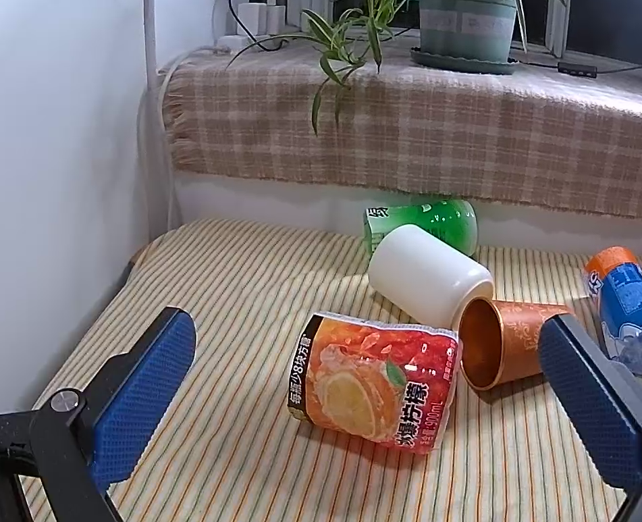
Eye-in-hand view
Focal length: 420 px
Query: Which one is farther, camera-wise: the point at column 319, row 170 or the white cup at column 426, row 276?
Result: The point at column 319, row 170.
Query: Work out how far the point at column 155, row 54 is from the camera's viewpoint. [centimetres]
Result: 45.4 cm.
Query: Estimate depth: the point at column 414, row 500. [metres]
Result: 0.235 m.
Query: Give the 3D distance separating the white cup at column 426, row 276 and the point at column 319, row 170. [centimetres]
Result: 20.2 cm.
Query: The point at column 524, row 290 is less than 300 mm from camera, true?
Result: No.
